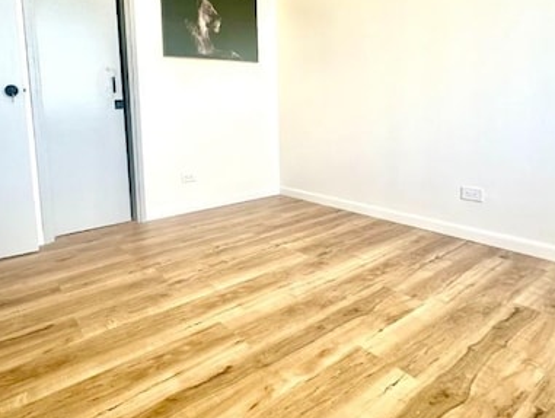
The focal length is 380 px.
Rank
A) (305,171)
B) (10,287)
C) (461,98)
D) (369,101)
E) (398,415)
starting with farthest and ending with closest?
(305,171)
(369,101)
(461,98)
(10,287)
(398,415)

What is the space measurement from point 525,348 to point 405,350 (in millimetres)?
438

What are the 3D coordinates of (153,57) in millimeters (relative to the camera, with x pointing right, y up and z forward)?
(-999, 1222, 2790)

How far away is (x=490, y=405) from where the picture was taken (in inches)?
50.7

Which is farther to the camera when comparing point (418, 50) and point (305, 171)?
point (305, 171)

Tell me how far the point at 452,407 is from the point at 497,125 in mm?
1768

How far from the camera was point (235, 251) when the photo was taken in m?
2.43

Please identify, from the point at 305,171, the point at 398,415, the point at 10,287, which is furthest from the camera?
the point at 305,171

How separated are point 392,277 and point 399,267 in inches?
6.0

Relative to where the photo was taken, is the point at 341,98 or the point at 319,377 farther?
the point at 341,98

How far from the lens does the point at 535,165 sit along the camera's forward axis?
229cm

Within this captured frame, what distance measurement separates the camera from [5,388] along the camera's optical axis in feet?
4.16

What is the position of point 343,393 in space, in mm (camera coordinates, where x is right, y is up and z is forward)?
(195, -565, 1307)

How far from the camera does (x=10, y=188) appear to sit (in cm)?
218

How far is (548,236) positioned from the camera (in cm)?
235

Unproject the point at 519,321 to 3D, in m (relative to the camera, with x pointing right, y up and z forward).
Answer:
(0.98, -0.44, 1.74)

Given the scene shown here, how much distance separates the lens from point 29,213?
2.28 metres

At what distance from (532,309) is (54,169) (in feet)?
9.39

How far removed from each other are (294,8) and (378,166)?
5.48ft

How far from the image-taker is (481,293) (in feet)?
6.40

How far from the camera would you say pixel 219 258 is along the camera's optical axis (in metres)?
2.31

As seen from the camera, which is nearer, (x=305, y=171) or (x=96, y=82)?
(x=96, y=82)

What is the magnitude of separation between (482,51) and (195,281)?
2.19 m
